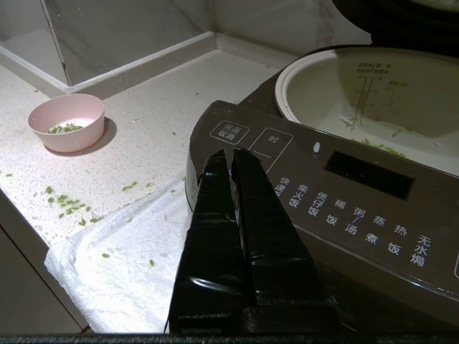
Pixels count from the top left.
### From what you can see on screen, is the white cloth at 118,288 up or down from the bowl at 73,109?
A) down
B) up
A)

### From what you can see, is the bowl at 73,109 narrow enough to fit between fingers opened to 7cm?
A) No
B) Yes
A)

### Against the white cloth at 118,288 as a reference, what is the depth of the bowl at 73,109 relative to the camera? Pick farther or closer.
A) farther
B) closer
A)

